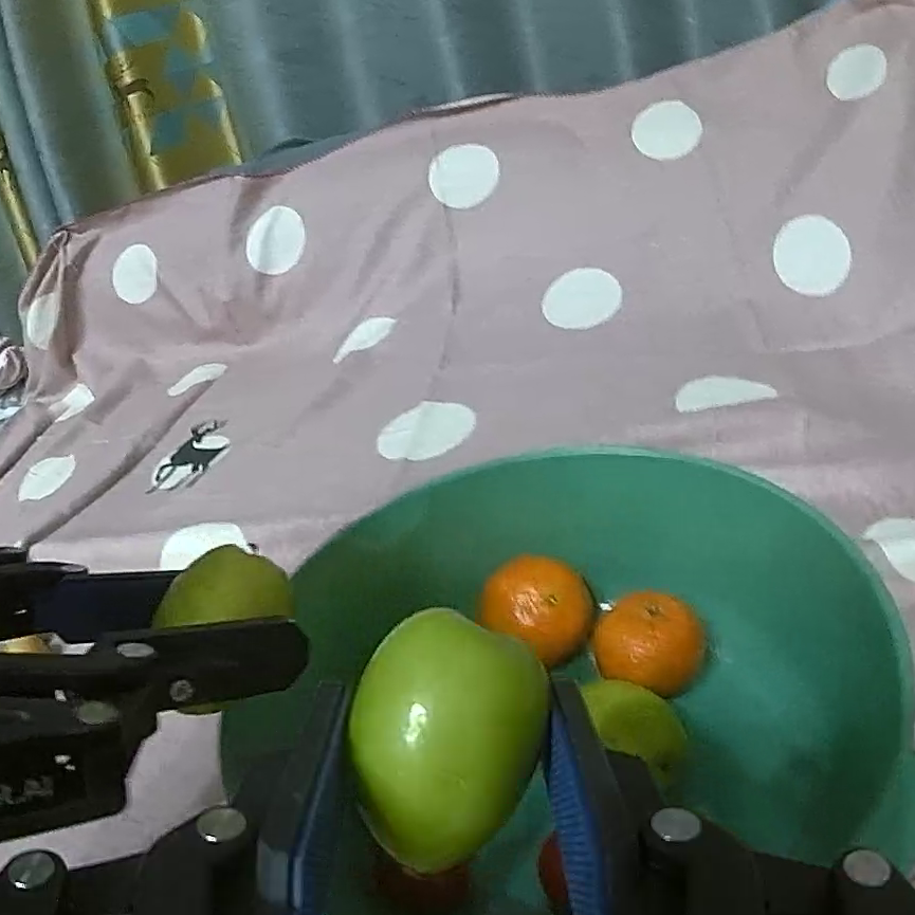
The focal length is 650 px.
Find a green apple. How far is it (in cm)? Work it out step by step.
Pixel: (452, 699)
Endpoints: (351, 703), (526, 783)
Apparent size = √((526 − 351)² + (783 − 703)²) = 192 px
Physical size ≈ 3.2 cm
Distance = focal length × physical size ÷ apparent size = 650 × 3.2 ÷ 192 = 10.8 cm
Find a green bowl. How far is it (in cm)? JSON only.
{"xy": [799, 709], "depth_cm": 20.7}
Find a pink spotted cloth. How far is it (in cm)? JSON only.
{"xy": [723, 255], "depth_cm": 47.3}
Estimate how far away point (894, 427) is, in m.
0.339
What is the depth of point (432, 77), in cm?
81.9
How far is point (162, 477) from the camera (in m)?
0.482
